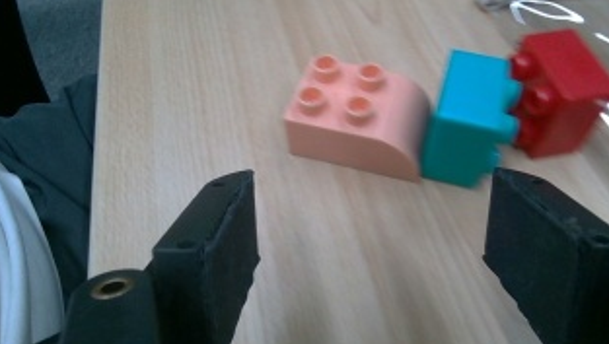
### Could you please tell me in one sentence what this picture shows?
The picture shows a few colourful toy building bricks on a light wood-grain surface, seen between the dark fingers of a gripper.

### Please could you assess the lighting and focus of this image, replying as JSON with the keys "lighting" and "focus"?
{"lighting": "fairly even and soft, bright enough to see the scene clearly", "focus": "somewhat soft, with noticeable blur towards the right side"}

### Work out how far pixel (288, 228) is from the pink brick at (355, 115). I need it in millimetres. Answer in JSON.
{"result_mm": 42}

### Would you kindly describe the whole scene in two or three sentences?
A pink toy brick with a rounded end, a teal brick and a red brick sit close together on a light wood-grain tabletop. Two black gripper fingers reach in from the bottom left and right of the view. Dark and pale fabric-like material is visible beyond the table's edge on the left, and some thin white strands can be seen at the top right.

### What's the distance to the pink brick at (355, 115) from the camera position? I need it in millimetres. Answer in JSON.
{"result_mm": 133}

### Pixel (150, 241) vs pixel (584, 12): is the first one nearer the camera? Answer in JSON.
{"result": true}

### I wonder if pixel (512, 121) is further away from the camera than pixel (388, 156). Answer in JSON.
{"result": false}

